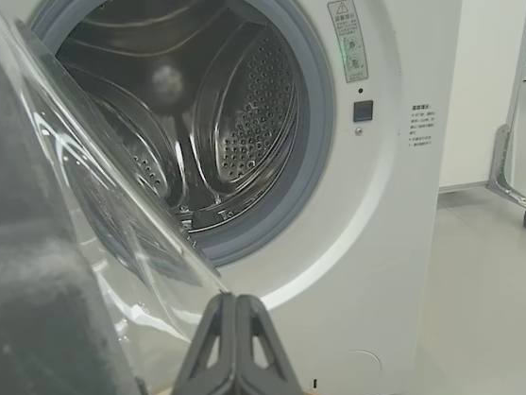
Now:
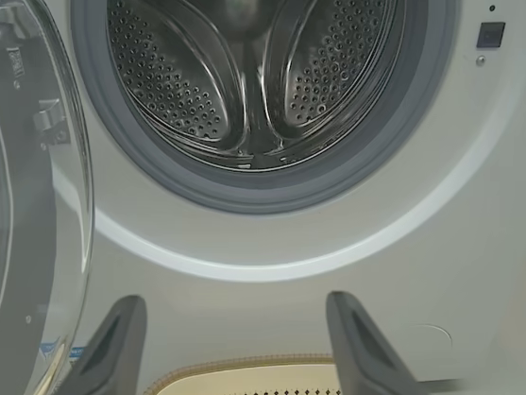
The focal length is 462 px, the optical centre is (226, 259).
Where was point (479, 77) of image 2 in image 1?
[359, 144]
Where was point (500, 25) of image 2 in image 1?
[369, 102]
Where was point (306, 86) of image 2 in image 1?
[234, 146]
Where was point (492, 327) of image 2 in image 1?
[412, 346]
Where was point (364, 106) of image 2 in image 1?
[272, 172]
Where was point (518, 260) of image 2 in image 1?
[422, 287]
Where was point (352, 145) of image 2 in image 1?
[266, 206]
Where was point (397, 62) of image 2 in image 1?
[293, 137]
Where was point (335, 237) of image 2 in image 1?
[263, 284]
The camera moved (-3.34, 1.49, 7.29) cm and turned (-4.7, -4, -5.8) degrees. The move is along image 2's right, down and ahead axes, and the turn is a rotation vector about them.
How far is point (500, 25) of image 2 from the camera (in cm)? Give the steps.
In image 1: (369, 102)
Lens distortion: too large to triangulate
Depth by eye ≈ 39.1 cm
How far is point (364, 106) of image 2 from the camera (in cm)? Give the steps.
In image 1: (272, 172)
Lens distortion: small
With the camera's turn undone = (272, 172) rotated by (4.7, 4, 5.8) degrees = (317, 138)
Shift in x = 317 - 364 = -47 px
Pixels from centre = 317 - 226 = 91 px
Depth = (focal length * move right - pixels from centre * move ahead) / shift = (462 * (-3.34) - 91 * 7.29) / (-47) = (-1543.08 - 663.39) / (-47) = -2206.47 / (-47) = 46.9 cm
